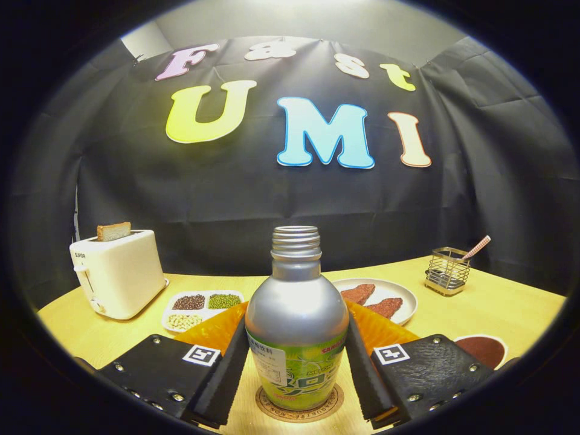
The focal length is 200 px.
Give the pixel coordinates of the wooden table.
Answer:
(510,308)

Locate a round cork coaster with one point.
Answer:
(299, 416)

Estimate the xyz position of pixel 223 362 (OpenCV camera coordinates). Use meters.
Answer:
(-0.032, 0.075, 0.063)

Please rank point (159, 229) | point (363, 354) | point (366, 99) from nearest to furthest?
point (363, 354)
point (159, 229)
point (366, 99)

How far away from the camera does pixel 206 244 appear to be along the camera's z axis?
51.4cm

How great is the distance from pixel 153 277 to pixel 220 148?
0.421 meters

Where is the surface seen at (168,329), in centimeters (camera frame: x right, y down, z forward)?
(-17.5, 17.8, 19.6)

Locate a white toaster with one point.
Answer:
(118, 275)

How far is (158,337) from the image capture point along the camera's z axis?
0.066 metres

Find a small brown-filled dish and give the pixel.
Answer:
(480,349)

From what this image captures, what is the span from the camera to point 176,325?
0.205 meters

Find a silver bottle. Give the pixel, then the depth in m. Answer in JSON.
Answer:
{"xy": [296, 314], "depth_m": 0.088}

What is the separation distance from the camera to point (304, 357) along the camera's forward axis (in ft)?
0.267

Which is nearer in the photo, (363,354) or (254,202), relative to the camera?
(363,354)

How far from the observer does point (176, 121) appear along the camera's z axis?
487 mm

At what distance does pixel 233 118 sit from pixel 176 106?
0.240 metres

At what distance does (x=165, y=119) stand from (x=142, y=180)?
242 mm

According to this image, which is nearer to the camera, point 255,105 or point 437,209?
point 255,105

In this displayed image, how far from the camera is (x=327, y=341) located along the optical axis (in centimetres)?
8.4

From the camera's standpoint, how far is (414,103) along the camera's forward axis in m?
0.641

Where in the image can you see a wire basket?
(447, 270)

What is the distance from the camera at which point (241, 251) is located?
20.73 inches

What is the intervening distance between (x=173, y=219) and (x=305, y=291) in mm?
530
